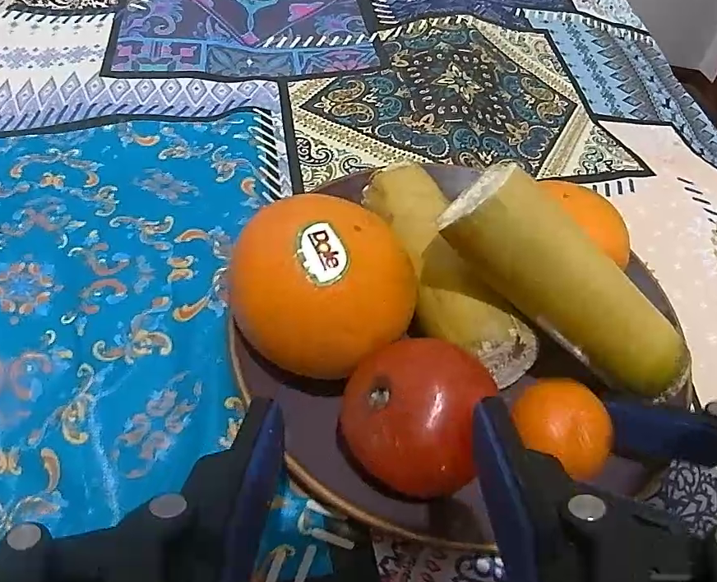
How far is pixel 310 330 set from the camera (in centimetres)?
15.1

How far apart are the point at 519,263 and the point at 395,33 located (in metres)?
0.274

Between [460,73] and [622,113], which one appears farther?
[622,113]

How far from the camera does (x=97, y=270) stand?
0.196 m

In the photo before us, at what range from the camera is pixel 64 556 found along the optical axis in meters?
0.063

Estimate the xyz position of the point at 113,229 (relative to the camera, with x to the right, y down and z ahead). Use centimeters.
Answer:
(-11.4, -2.8, 21.4)

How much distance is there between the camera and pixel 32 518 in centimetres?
13.9

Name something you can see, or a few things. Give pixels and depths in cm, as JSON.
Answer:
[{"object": "red fruit", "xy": [416, 418], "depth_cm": 13.2}, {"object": "dark plate", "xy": [329, 496], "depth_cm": 14.2}, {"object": "patchwork cloth", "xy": [49, 287], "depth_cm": 18.7}, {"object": "small orange", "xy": [562, 427], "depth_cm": 14.3}]

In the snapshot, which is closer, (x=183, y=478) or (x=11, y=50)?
(x=183, y=478)

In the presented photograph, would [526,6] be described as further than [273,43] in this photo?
Yes

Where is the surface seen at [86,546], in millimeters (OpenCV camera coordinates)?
(-44, 41, 66)

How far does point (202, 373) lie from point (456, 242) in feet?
0.327

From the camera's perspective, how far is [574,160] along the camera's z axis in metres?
0.300

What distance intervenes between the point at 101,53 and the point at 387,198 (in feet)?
0.773

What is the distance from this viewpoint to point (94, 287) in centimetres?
19.1

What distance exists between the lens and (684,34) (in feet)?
4.911

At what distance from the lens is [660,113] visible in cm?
37.3

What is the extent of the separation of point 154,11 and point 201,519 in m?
0.358
